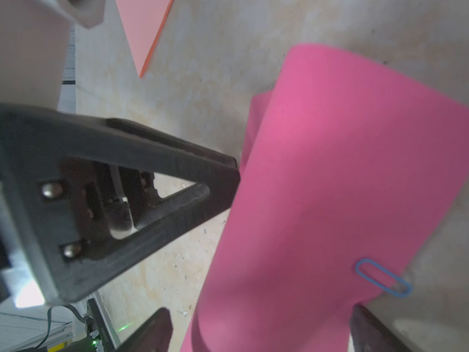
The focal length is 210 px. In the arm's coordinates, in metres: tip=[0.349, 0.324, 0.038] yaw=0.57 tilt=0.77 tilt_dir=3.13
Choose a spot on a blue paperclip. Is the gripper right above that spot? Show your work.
Blue paperclip: pixel (362, 275)
Where the gripper would land: (292, 290)
Offset right in the picture ≈ 0.037 m
Offset up in the picture ≈ 0.020 m
Picture right, in the arm's axes = (cos(yaw), sin(yaw)) = (cos(0.57), sin(0.57)) = (0.842, 0.540)
Picture up, in the arm's axes = (-sin(yaw), cos(yaw)) = (-0.540, 0.842)
Move = offset right * picture right + offset up * picture up = 0.037 * (0.842, 0.540) + 0.020 * (-0.540, 0.842) = (0.020, 0.037) m
Goal = tip + move = (0.349, 0.324) + (0.020, 0.037) = (0.369, 0.361) m
Length of the move = sqrt(0.020^2 + 0.037^2) = 0.042 m
Lined up (within 0.02 m)? 0.042 >= 0.02, so no
